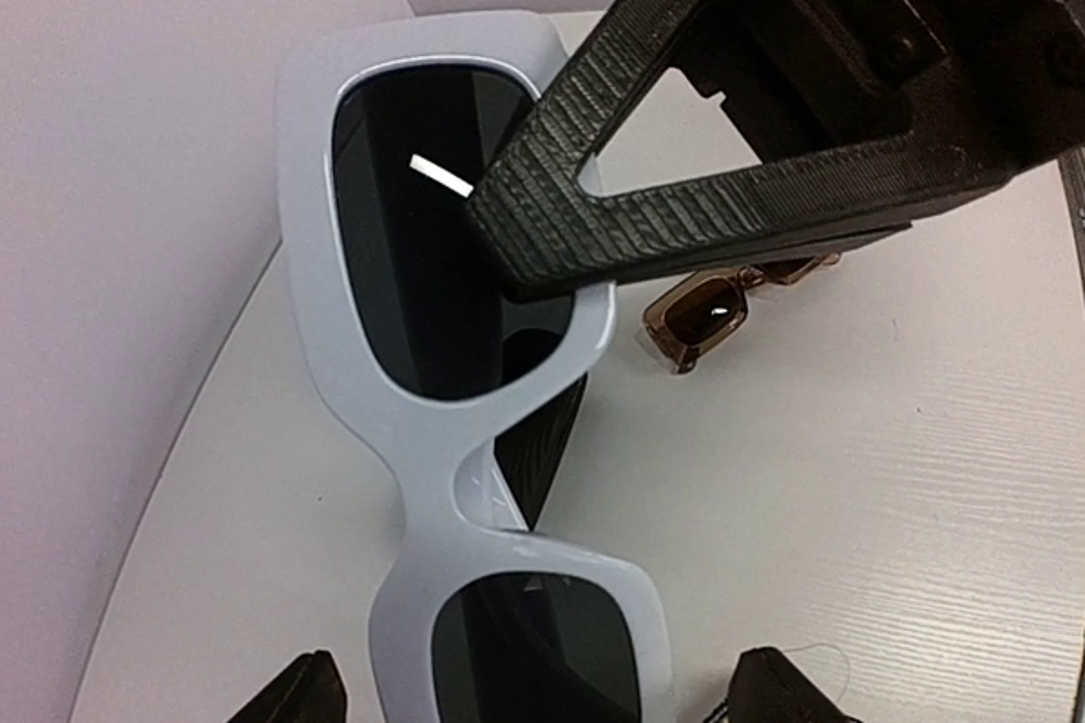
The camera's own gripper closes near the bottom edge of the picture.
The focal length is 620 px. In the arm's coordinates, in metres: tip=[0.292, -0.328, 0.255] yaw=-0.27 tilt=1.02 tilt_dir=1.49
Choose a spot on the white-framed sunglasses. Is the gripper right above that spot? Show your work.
White-framed sunglasses: at (426, 477)
Spot straight below the gripper: (534, 692)
Gap right in the image ≈ -0.004 m
Gap up in the image ≈ 0.026 m
Image right, in the arm's axes = (cos(yaw), sin(yaw)) = (cos(-0.27), sin(-0.27)) = (0.964, -0.267)
Image up, in the arm's axes = (-sin(yaw), cos(yaw)) = (0.267, 0.964)
Move = gap right × image right + gap up × image up = -0.004 × (0.964, -0.267) + 0.026 × (0.267, 0.964) = (0.003, 0.026) m
New position = tip + move = (0.292, -0.328) + (0.003, 0.026) = (0.295, -0.302) m
Distance to move = √(0.003² + 0.026²) = 0.026 m
Lined up (within 0.02 m)? 0.026 ≥ 0.02, so no
